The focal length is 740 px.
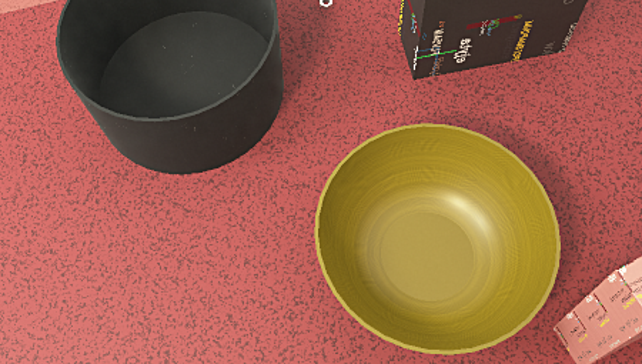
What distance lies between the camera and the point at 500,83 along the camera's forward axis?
741mm

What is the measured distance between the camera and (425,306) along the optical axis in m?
0.650

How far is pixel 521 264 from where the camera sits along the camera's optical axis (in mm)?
638

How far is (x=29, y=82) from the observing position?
759mm

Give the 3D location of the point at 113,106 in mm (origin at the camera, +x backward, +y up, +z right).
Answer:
(-740, 77, -211)

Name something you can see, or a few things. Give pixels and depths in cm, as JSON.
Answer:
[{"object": "pot", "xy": [169, 42], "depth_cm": 76.9}, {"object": "bowl", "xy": [437, 239], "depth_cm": 67.5}]

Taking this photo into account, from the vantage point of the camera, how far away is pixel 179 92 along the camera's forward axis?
74.4 cm

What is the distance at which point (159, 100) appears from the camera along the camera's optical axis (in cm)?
74.1

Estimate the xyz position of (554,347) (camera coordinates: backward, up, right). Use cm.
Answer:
(-64.0, -13.6, 19.2)

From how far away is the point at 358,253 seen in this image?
0.662m

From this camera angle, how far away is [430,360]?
25.12 inches
